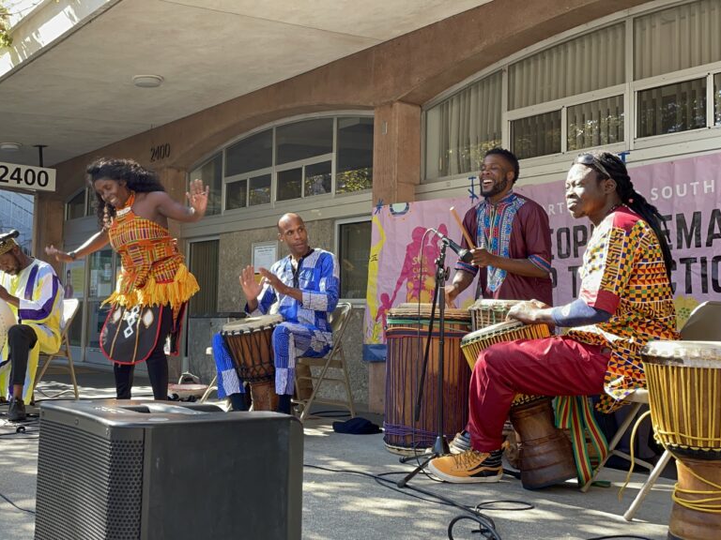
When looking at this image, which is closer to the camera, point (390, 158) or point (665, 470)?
point (665, 470)

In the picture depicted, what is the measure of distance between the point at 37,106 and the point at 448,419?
23.3 feet

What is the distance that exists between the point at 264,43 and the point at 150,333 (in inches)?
132

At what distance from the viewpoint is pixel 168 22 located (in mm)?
6765

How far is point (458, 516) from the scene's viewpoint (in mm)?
3188

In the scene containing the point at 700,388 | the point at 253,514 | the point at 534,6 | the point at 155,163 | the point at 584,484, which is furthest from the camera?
the point at 155,163

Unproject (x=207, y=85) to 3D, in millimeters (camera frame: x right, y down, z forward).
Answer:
(-1614, -1939, 8633)

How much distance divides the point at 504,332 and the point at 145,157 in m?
7.85

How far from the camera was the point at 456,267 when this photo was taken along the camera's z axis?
199 inches

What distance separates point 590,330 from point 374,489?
1.20 meters

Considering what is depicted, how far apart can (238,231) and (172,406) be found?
23.9ft

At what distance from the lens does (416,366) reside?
4.64 m

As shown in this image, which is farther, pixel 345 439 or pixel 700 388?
pixel 345 439

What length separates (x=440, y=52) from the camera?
266 inches

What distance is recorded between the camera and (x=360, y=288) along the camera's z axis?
7.90 metres

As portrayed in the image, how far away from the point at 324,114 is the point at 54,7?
2.72m

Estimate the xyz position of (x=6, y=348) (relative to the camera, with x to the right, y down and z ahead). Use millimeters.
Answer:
(-2592, 574, 5954)

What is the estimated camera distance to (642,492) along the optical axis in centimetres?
322

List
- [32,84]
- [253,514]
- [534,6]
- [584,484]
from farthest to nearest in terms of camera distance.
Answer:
[32,84] > [534,6] > [584,484] > [253,514]

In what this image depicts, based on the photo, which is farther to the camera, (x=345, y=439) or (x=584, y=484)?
(x=345, y=439)

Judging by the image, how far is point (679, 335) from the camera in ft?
12.5

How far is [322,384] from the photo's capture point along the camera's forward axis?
7.98 meters

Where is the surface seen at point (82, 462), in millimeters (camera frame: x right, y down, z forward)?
(-683, 473, 2003)
